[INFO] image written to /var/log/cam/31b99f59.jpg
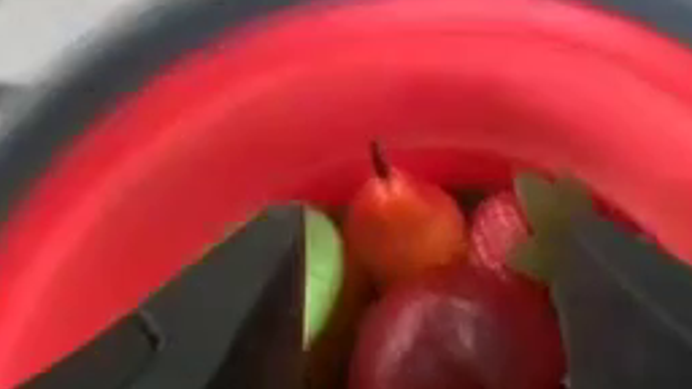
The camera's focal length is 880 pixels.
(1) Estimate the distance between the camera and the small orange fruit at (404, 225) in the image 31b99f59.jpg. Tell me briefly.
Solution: 19.4cm.
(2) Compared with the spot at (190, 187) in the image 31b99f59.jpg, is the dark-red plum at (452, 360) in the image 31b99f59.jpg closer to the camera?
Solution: Yes
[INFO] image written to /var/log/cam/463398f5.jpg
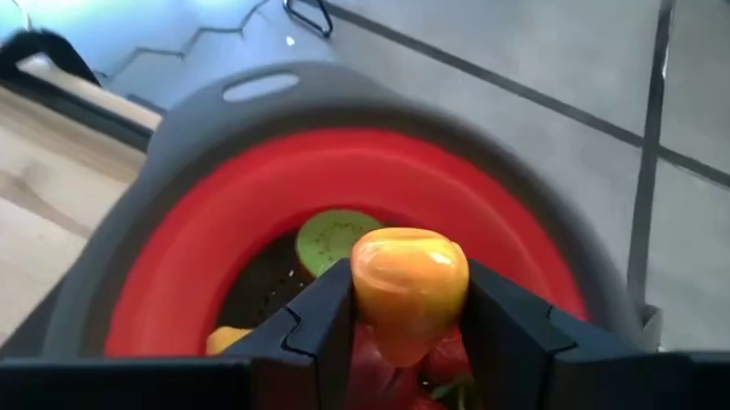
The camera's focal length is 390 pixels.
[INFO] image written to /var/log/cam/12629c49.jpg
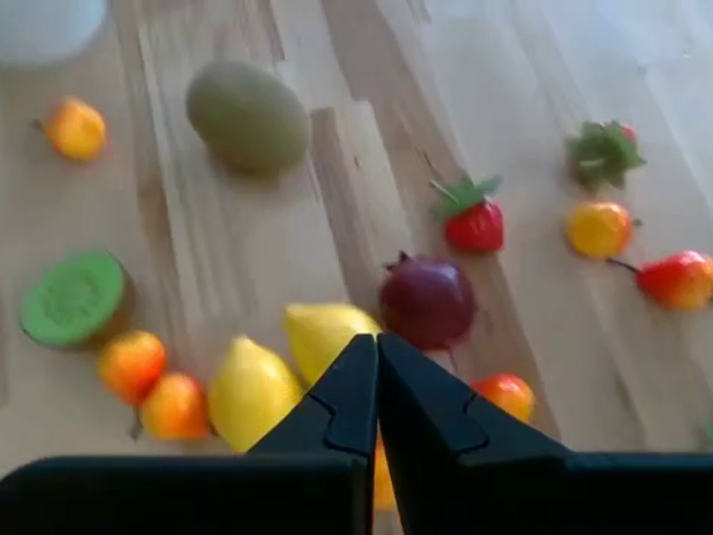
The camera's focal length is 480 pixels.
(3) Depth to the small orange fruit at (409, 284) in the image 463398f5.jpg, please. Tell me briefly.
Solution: Maybe 8.6cm.
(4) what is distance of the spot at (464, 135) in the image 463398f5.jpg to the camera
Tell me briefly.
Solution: Depth: 17.7cm.
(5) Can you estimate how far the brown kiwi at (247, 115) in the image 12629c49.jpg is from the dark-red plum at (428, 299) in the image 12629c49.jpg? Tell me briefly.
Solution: Best guess: 13.0cm.
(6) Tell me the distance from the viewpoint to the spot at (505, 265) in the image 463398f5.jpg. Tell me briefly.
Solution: Roughly 18.3cm.
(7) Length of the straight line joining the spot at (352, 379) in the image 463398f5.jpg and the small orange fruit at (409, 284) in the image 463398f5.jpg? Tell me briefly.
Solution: About 8.5cm.
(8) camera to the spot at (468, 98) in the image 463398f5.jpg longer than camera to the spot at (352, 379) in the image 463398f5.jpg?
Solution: Yes
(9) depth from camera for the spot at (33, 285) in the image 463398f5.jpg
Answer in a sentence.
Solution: I'd estimate 32.4cm.
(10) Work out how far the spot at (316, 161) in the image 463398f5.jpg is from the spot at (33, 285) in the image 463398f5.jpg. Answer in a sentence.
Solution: I get 29.8cm.
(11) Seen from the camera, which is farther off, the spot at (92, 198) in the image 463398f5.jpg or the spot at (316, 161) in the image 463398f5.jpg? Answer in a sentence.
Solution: That would be the spot at (92, 198) in the image 463398f5.jpg.
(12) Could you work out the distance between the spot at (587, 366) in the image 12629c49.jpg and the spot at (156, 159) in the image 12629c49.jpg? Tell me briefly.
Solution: Close to 26.9cm.
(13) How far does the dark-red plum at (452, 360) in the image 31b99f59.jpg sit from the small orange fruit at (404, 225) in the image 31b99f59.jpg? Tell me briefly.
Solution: Best guess: 3.6cm.
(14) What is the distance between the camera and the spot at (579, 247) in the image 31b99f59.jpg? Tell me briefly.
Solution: Roughly 9.7cm from the viewpoint.
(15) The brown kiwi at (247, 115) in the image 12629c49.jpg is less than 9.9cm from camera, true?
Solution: No
